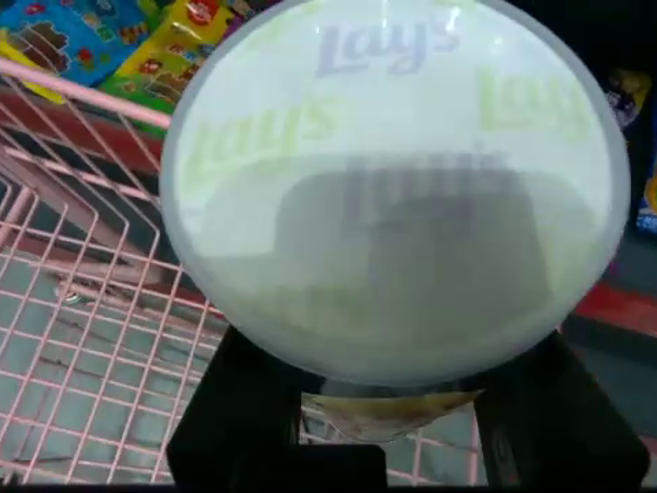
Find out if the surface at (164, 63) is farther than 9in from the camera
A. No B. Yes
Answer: B.
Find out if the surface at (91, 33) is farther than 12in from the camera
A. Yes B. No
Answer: A.
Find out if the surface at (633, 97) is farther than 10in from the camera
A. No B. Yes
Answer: B.
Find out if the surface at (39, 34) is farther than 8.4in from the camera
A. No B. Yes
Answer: B.
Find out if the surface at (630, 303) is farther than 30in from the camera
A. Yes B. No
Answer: B.
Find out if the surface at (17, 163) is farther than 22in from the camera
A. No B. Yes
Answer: A.
